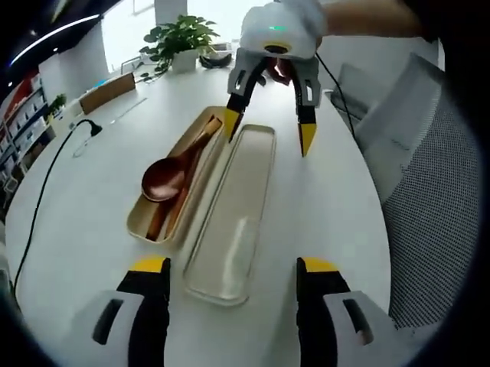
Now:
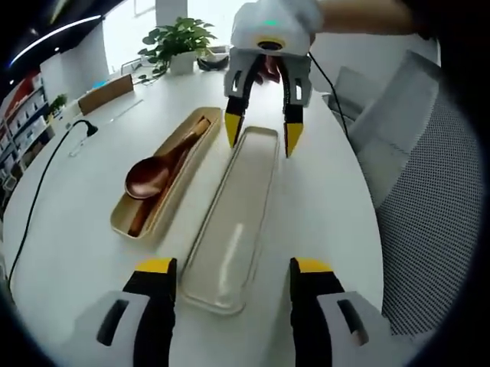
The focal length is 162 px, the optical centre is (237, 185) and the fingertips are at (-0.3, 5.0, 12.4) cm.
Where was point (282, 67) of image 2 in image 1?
[292, 69]
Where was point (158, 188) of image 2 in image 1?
[176, 190]
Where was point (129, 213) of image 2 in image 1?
[146, 216]
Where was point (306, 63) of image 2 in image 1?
[314, 64]
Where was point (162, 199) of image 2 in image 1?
[182, 201]
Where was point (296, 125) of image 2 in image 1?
[310, 125]
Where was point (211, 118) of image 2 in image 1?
[222, 118]
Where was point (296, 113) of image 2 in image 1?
[309, 114]
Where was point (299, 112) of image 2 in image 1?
[312, 113]
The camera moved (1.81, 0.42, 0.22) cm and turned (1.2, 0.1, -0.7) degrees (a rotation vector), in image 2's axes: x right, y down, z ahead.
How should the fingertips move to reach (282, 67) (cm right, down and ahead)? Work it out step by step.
In image 1: (292, 69)
Lens distortion: too large to triangulate
Depth by eye ≈ 14.5 cm
Right of the camera ≈ 5.2 cm
Down from the camera ≈ -13.5 cm
From the fingertips = (right, down, depth) - fingertips = (5.2, -13.5, 14.5) - (-0.3, 5.0, 12.4) = (5.5, -18.5, 2.1) cm
If I closed now, would that point be between the fingertips? no
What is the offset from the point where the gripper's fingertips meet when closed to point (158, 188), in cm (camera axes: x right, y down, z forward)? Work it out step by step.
In image 1: (176, 190)
Lens distortion: too large to triangulate
Depth by eye ≈ 14.5 cm
Right of the camera ≈ -7.8 cm
Down from the camera ≈ 0.3 cm
From the fingertips = (right, down, depth) - fingertips = (-7.8, 0.3, 14.5) - (-0.3, 5.0, 12.4) = (-7.5, -4.7, 2.1) cm
If I closed now, would that point be between the fingertips? no
